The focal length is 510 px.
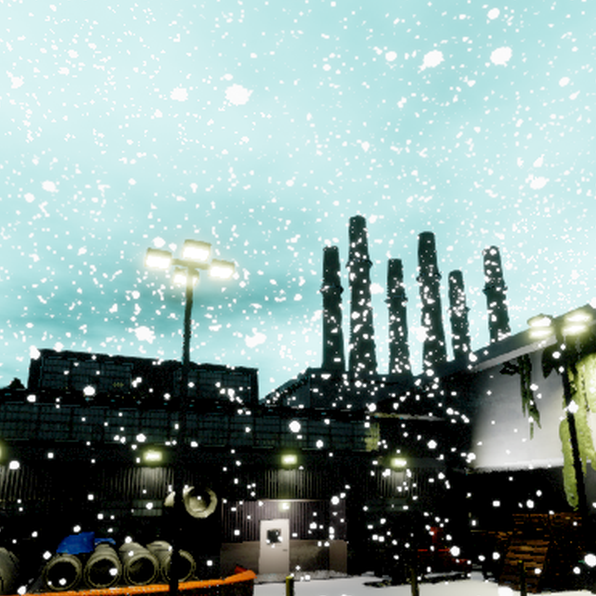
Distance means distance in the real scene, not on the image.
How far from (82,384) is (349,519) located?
562 inches

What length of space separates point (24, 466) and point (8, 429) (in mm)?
1617

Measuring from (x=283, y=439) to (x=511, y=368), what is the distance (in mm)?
11696

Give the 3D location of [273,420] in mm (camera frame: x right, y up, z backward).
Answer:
(-1122, -6082, -23943)

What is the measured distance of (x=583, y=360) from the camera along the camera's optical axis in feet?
66.5

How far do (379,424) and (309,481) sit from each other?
193 inches

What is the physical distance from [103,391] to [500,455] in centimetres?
1963

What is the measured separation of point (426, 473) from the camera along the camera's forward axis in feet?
83.9

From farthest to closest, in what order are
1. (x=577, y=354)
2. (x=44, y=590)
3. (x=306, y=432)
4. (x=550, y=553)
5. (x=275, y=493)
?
(x=306, y=432), (x=275, y=493), (x=577, y=354), (x=550, y=553), (x=44, y=590)

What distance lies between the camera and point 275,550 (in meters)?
23.4

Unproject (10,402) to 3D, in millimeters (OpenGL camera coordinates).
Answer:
(-11374, -4388, -20355)

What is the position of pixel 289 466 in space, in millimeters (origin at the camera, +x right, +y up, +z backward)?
(-356, -8145, -23193)

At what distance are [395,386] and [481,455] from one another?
8.09 meters

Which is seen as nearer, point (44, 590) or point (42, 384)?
point (44, 590)

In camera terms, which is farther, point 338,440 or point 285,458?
point 338,440

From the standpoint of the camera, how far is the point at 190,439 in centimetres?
2226

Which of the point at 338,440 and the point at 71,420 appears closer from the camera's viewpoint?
the point at 71,420

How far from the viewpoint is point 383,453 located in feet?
82.4

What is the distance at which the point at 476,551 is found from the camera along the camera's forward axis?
25.1 metres

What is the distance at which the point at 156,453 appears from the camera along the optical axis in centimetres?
2122

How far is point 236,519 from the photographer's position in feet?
76.5

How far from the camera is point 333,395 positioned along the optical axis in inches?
1906

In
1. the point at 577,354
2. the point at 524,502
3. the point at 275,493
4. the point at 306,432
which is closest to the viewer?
the point at 577,354
